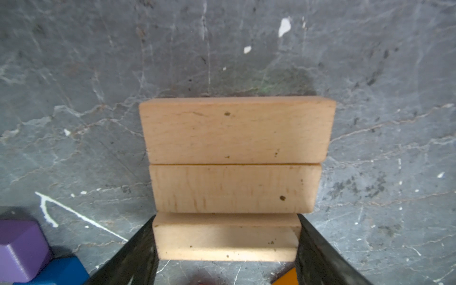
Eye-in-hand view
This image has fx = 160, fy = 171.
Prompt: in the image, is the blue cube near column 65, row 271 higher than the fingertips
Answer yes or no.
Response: No

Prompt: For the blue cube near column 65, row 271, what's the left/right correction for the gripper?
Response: Left by 10.3 centimetres

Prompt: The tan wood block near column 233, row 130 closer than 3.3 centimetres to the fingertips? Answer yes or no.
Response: No

